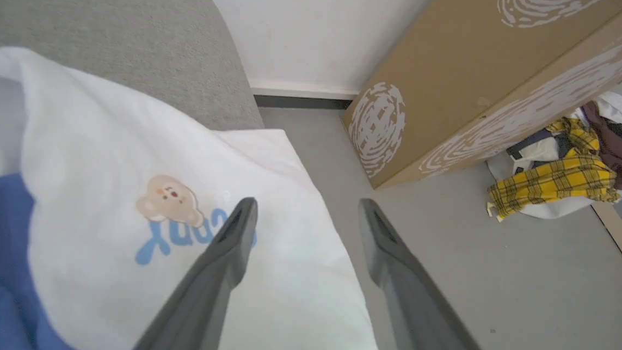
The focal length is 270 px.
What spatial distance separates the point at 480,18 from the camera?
0.44 meters

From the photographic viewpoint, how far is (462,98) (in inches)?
19.78

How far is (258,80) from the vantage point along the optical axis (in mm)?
646

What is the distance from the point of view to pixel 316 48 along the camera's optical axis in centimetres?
61.3

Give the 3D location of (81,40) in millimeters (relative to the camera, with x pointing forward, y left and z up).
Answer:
(172, 157, 92)

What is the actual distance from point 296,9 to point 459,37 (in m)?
0.31

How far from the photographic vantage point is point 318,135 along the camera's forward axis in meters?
0.76

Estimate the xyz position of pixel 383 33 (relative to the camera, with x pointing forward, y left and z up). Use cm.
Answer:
(63.6, -17.3, 34.1)

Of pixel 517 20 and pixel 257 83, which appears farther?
pixel 257 83

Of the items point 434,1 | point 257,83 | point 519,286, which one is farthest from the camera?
point 519,286

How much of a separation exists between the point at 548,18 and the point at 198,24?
1.527ft

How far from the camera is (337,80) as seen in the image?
74.3cm

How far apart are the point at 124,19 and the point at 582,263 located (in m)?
1.54

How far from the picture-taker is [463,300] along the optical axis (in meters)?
0.73

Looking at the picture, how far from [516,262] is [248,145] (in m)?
1.05

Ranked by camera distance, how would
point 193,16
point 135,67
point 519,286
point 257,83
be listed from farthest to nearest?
point 519,286 → point 257,83 → point 193,16 → point 135,67

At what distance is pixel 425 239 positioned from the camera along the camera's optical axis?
773mm

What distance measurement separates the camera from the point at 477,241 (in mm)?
852

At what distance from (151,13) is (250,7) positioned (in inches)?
12.09

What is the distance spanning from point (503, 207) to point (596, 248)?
610 mm

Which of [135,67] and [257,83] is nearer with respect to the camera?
[135,67]

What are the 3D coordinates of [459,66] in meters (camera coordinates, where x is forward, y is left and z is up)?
(0.493, -0.277, 0.202)

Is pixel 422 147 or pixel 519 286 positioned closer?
pixel 422 147
